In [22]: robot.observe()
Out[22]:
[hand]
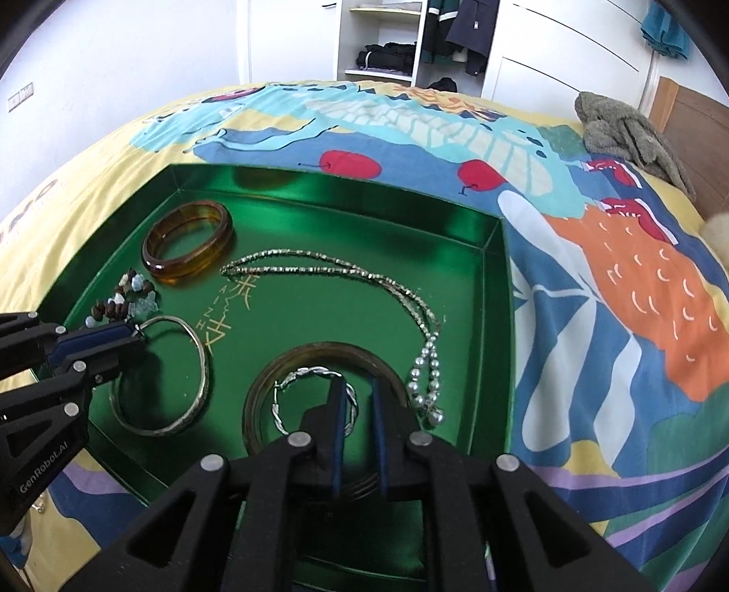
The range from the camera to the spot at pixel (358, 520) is 9.3 cm.
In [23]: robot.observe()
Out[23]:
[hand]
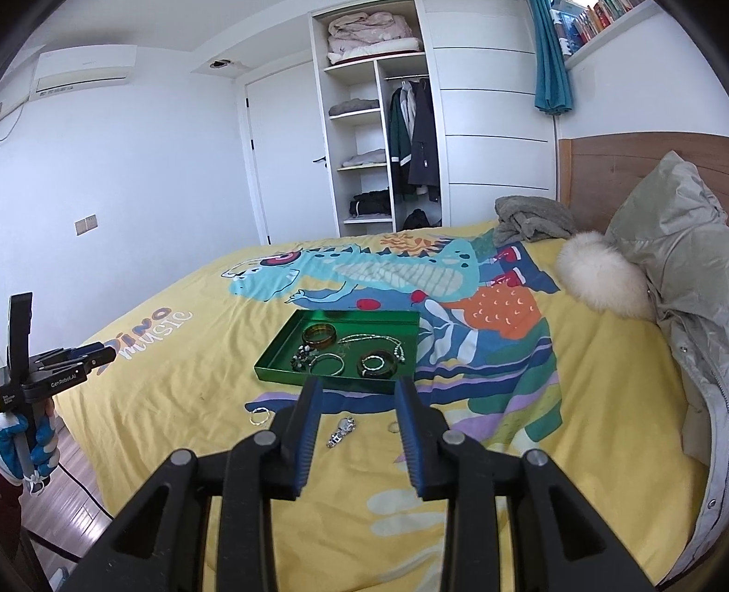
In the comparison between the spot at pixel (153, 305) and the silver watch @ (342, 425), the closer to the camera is the silver watch @ (342, 425).
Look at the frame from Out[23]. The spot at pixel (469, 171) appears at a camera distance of 148.7 cm.
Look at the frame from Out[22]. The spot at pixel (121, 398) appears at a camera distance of 10.9 cm.
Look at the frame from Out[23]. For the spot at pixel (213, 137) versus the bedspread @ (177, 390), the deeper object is the spot at pixel (213, 137).
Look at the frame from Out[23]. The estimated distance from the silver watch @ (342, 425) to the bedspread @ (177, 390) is 37.2 cm.
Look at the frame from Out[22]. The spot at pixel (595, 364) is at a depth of 12.8 cm.
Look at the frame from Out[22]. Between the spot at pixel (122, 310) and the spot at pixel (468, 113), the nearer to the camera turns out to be the spot at pixel (122, 310).
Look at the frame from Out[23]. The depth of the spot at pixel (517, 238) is 86.0 cm.
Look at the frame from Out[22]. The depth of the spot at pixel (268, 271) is 17.2 cm.
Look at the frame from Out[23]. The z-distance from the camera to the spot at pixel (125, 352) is 61.6 cm.
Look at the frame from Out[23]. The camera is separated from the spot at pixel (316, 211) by 250.3 cm.
